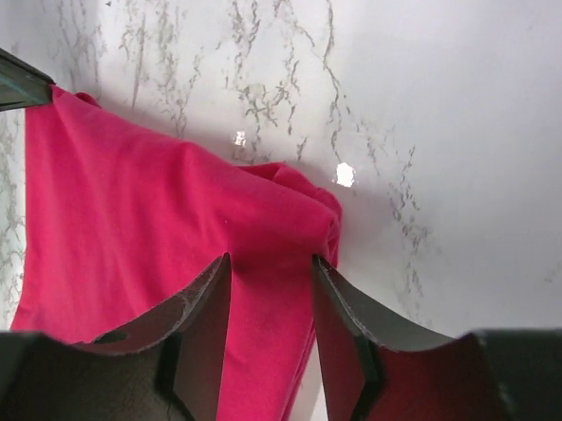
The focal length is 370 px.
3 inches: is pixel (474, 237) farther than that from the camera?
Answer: Yes
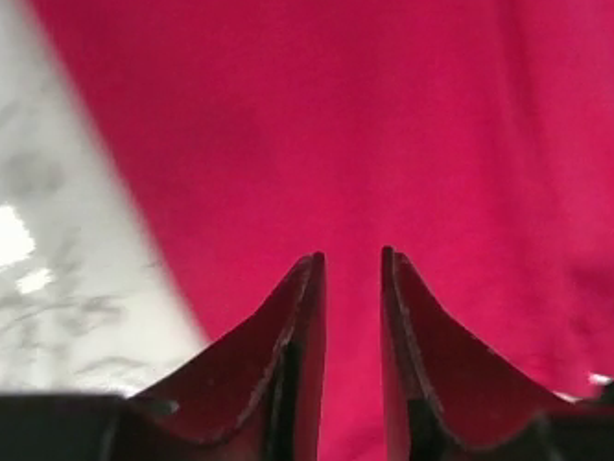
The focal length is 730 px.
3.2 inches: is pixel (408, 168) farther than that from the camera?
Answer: Yes
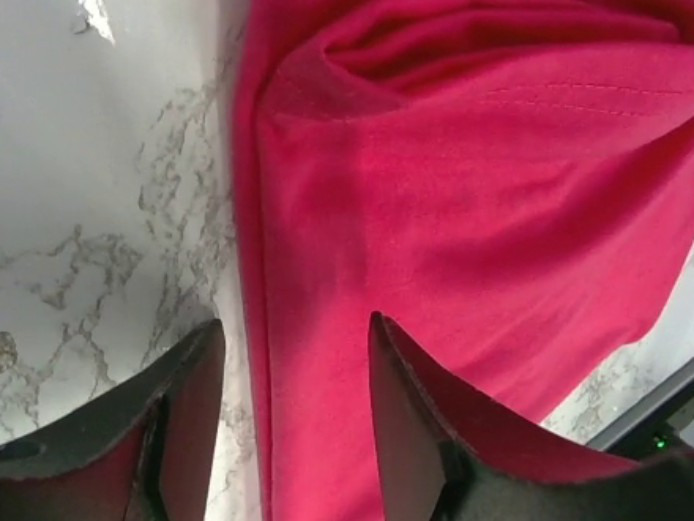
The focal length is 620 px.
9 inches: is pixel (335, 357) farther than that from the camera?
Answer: No
